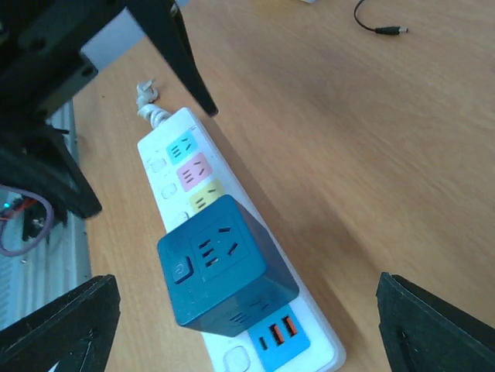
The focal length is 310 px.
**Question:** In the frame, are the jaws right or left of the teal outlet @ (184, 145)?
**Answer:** right

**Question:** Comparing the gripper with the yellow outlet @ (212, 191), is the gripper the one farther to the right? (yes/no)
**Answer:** Yes.

